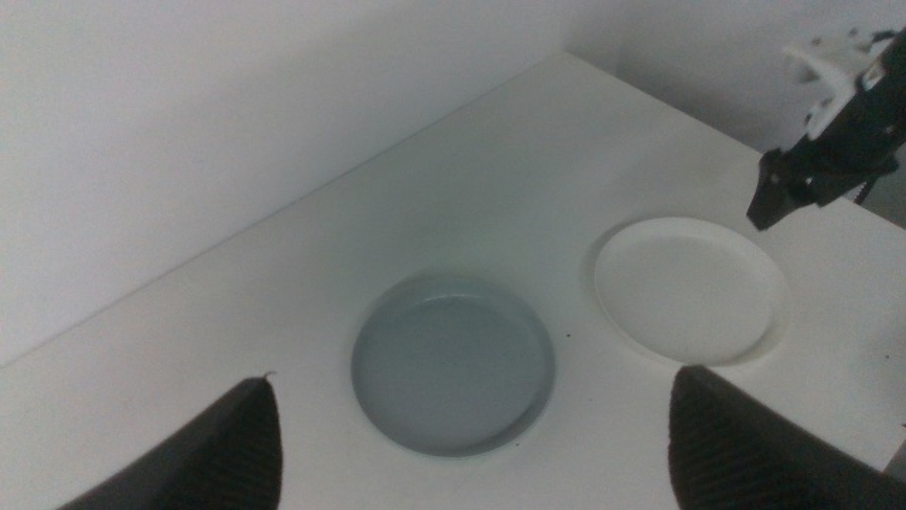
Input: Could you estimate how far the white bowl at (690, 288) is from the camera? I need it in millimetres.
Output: Approximately 637 mm.
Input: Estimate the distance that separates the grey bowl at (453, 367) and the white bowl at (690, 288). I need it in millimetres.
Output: Approximately 249 mm.
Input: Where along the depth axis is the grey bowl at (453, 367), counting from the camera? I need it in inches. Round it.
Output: Approximately 23 in.
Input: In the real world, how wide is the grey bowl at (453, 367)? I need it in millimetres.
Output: Approximately 186 mm.
